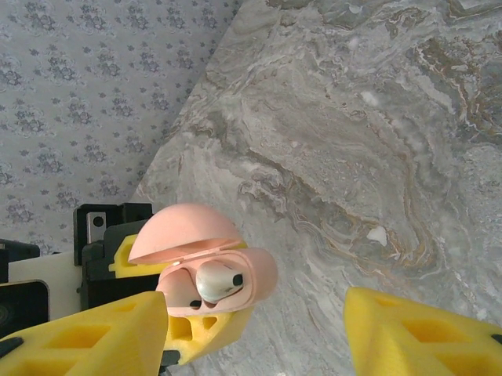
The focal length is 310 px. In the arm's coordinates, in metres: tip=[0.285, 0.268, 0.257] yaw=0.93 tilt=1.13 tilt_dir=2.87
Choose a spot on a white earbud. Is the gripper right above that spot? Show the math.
White earbud: pixel (218, 280)
Going straight down, the gripper lands at: (428, 349)
Offset right in the picture ≈ -0.012 m
Offset up in the picture ≈ 0.009 m
Picture right, in the arm's axes = (cos(yaw), sin(yaw)) = (cos(0.93), sin(0.93)) = (0.598, 0.802)
Picture up, in the arm's axes = (-sin(yaw), cos(yaw)) = (-0.802, 0.598)
Move = offset right × picture right + offset up × picture up = -0.012 × (0.598, 0.802) + 0.009 × (-0.802, 0.598) = (-0.014, -0.004) m
Target = tip + move = (0.285, 0.268) + (-0.014, -0.004) = (0.271, 0.264) m
Length of the move = √((-0.014)² + (-0.004)²) = 0.015 m
Lined up (within 0.02 m)? 0.015 < 0.02, so yes
